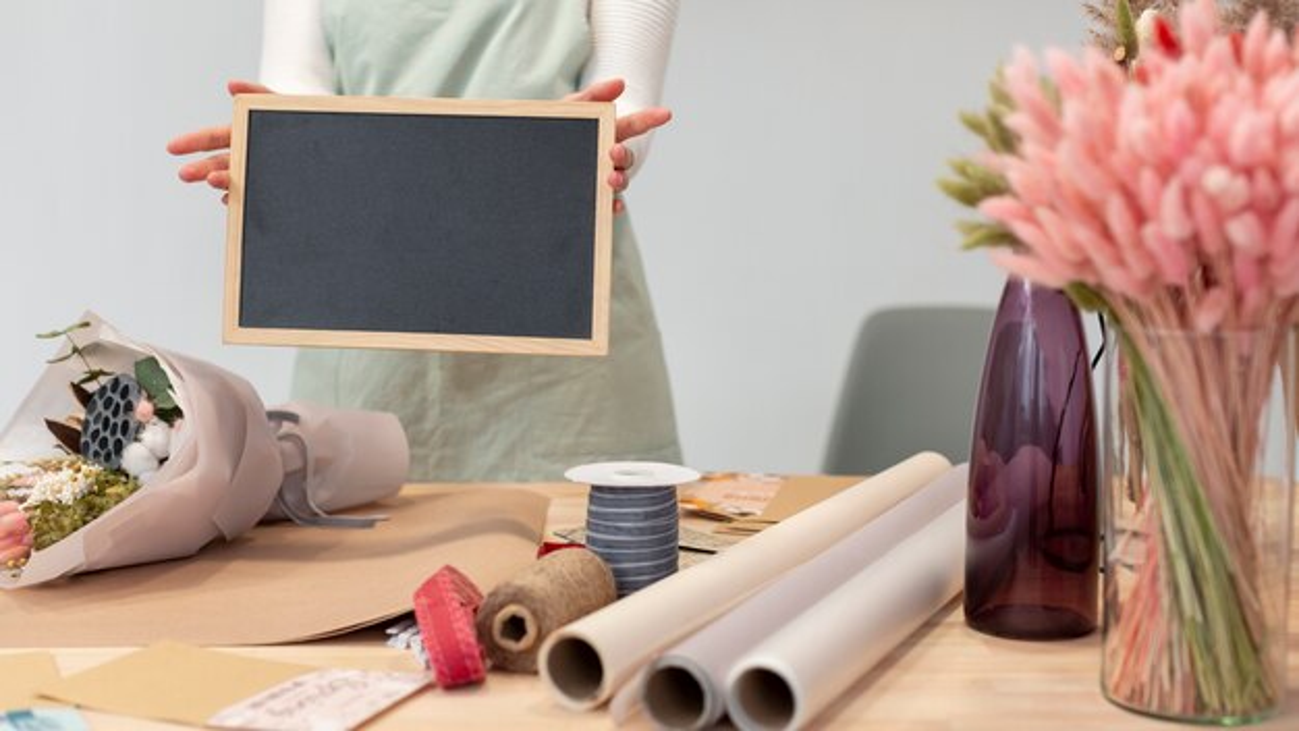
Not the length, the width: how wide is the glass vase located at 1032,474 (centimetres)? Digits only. 10.4
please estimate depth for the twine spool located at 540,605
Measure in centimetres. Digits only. 169.2
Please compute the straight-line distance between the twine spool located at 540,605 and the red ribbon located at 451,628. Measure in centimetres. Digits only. 6.9
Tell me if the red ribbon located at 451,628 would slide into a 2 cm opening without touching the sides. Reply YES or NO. NO.
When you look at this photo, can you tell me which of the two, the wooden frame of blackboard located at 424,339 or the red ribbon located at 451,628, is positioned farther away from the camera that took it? wooden frame of blackboard
